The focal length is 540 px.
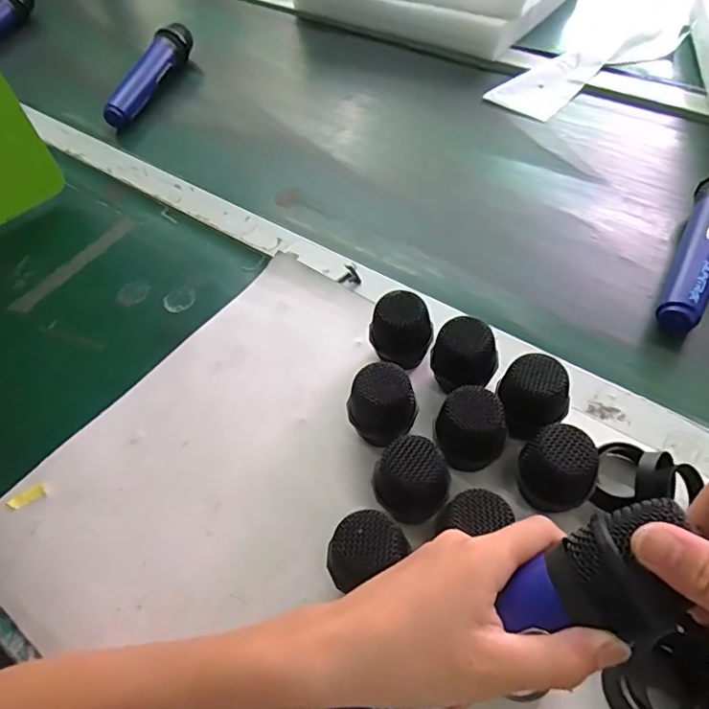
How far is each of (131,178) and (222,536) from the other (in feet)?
1.434

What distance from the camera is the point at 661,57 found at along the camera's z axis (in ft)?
2.288

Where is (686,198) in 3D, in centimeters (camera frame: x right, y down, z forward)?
(33.4, -15.7, 54.4)

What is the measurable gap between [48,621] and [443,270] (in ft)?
1.340

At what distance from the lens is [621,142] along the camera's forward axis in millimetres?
612

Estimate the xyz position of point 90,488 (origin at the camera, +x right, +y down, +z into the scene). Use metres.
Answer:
(-0.191, 0.097, 0.391)

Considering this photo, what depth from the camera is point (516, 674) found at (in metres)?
0.225

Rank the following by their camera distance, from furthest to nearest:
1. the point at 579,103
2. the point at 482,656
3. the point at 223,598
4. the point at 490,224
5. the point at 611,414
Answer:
the point at 579,103, the point at 490,224, the point at 611,414, the point at 223,598, the point at 482,656

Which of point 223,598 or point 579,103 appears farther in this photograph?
point 579,103

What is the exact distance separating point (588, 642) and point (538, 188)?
0.477 metres

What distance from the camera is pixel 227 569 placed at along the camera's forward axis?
356 millimetres

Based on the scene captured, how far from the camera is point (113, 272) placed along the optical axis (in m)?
0.523

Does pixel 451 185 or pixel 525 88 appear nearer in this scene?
pixel 451 185

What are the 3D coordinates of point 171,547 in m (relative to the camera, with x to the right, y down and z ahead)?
(-0.124, 0.131, 0.366)

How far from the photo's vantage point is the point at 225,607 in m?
0.341

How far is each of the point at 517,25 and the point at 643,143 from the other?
24.9cm

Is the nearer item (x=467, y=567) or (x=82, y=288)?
(x=467, y=567)

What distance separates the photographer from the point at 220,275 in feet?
1.660

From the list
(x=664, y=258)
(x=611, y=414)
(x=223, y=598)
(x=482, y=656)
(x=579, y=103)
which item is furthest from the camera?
(x=579, y=103)

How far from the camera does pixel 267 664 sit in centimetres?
23.8

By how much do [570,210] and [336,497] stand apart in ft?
1.283

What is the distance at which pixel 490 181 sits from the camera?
59.2 cm

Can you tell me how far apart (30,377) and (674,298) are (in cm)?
55.0
